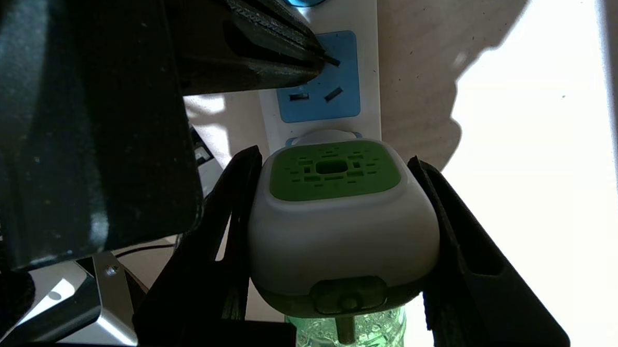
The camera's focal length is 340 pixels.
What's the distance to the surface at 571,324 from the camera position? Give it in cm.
23.3 cm

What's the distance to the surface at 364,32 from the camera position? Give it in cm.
15.4 cm

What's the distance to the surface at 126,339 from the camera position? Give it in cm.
32.8 cm

